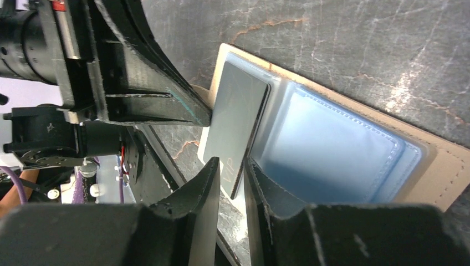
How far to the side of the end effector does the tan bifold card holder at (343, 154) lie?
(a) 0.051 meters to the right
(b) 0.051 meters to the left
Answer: a
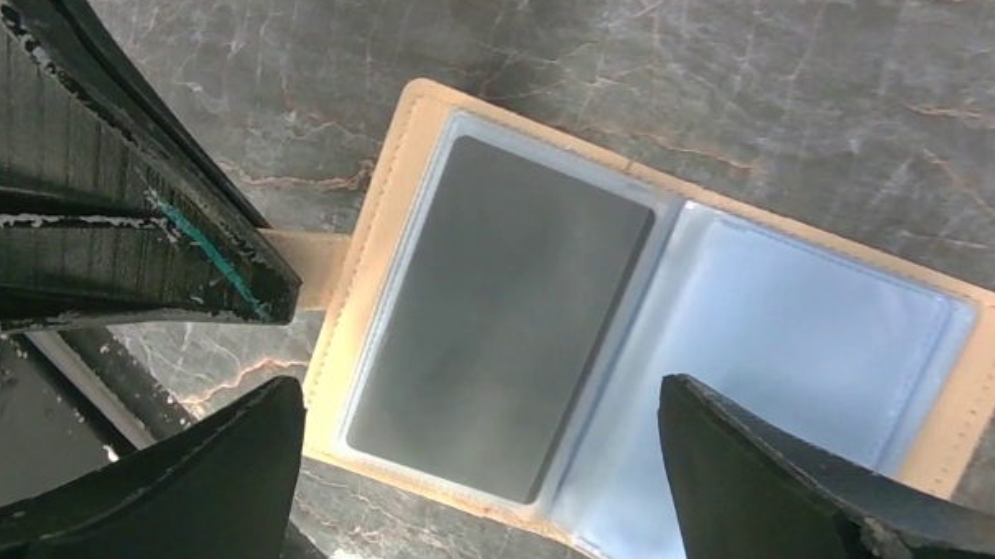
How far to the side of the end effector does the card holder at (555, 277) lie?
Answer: 0.019 meters to the right
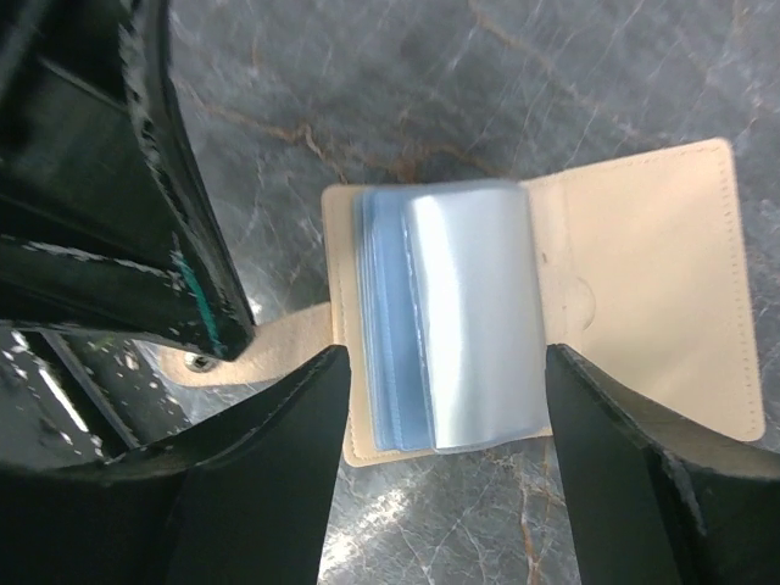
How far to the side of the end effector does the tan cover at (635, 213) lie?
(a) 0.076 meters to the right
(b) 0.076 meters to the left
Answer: a
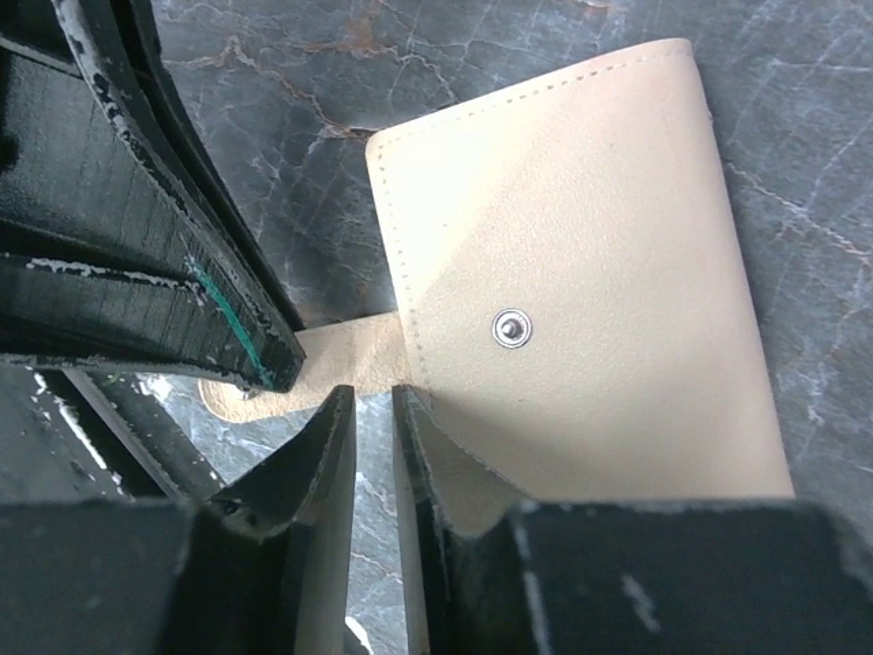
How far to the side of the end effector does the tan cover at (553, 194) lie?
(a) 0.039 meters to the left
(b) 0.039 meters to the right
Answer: b
